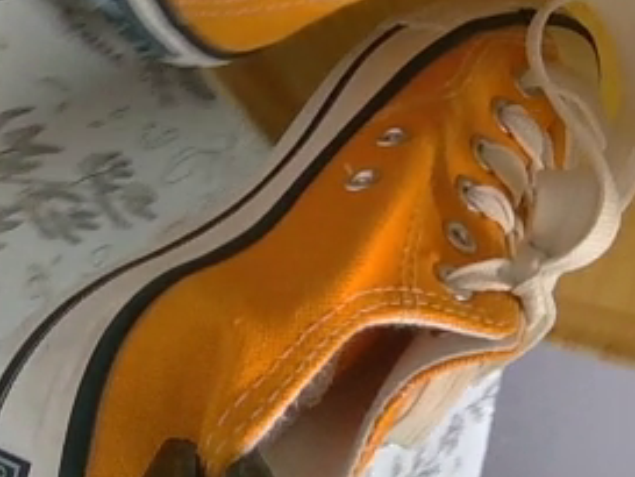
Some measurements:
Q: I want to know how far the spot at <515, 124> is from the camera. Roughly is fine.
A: Measured from the camera, the spot at <515, 124> is 20 cm away.
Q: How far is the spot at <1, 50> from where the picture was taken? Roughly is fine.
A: The distance from the camera to the spot at <1, 50> comes out to 22 cm.
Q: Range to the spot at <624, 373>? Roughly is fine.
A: The camera is separated from the spot at <624, 373> by 54 cm.
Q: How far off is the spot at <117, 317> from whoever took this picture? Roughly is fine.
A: The camera is separated from the spot at <117, 317> by 14 cm.
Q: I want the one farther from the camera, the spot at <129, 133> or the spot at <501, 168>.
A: Depth comparison of the spot at <129, 133> and the spot at <501, 168>: the farther is the spot at <129, 133>.
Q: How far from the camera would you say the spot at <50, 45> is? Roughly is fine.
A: The depth at the spot at <50, 45> is 23 cm.
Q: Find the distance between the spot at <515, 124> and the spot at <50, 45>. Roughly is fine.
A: In the real scene, the spot at <515, 124> and the spot at <50, 45> are separated by 12 cm, point to point.
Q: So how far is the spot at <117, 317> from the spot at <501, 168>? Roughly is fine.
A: The distance from the spot at <117, 317> to the spot at <501, 168> is 9 cm.
